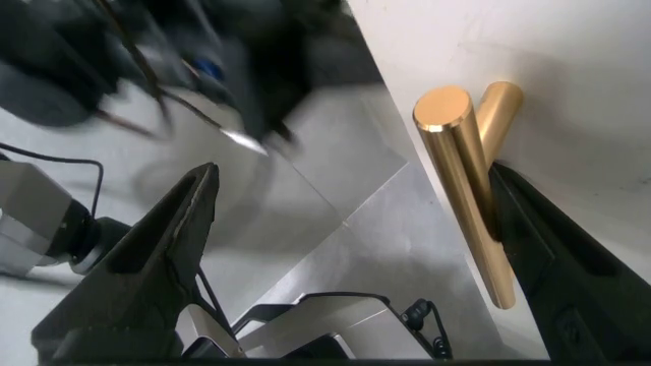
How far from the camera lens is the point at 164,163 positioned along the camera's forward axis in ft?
1.846

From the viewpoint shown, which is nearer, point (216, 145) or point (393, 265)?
point (216, 145)

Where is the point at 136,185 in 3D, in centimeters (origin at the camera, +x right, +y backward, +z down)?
(-32.2, -56.8, 0.5)

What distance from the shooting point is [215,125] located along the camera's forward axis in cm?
55.5

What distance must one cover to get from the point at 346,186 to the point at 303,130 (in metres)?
0.193

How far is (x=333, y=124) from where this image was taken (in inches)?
25.25

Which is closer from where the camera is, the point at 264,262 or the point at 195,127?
the point at 195,127

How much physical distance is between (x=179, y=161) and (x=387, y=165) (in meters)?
0.439

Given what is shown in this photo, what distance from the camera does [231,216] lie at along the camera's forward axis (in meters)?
0.688

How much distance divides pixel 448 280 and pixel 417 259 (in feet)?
0.274

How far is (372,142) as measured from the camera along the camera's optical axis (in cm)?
70.7

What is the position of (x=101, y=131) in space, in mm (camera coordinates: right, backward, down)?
(-336, -496, -77)

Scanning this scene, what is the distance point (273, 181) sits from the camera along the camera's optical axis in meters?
0.674

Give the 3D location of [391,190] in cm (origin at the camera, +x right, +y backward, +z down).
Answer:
(16.5, -82.5, 2.0)

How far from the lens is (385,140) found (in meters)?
0.716

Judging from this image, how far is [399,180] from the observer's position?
2.671 feet

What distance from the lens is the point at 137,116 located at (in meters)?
0.502

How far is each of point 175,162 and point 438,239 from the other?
591 millimetres

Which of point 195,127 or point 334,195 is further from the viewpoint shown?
point 334,195

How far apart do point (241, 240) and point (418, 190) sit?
1.502 ft

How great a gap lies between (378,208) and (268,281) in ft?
1.130
